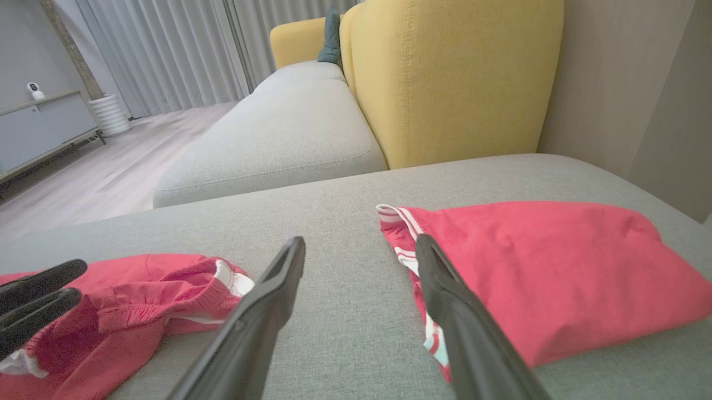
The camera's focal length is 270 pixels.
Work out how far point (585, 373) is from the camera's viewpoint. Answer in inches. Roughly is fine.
The camera is 7 inches from point (585, 373).
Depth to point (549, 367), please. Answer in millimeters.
Roughly 177 millimeters from the viewpoint.
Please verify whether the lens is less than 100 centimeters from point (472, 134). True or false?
true
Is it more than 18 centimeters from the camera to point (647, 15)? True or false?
true
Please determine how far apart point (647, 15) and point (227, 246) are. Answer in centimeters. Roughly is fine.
63 centimeters or so.
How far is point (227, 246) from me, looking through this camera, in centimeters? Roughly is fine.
It's roughly 32 centimeters from the lens.
